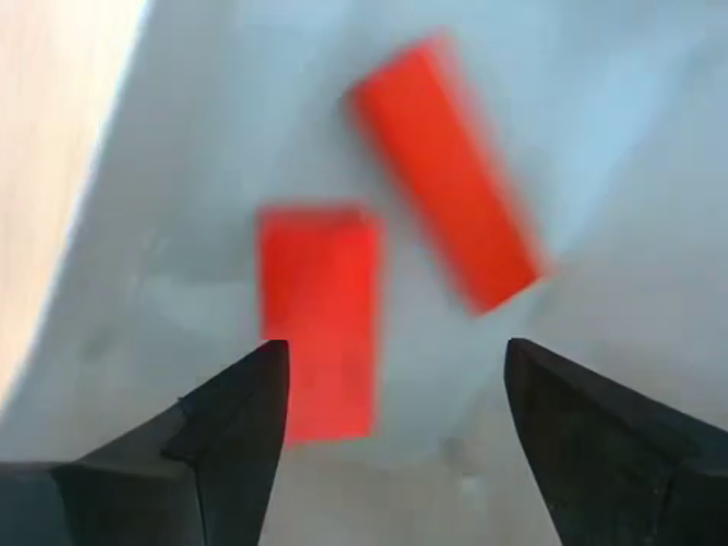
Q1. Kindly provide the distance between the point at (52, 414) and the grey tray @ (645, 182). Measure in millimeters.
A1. 211 millimeters

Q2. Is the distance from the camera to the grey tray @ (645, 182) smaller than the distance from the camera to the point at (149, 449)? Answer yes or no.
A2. no

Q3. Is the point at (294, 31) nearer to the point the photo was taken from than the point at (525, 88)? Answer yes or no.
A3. yes

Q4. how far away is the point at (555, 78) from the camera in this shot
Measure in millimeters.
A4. 158 millimeters

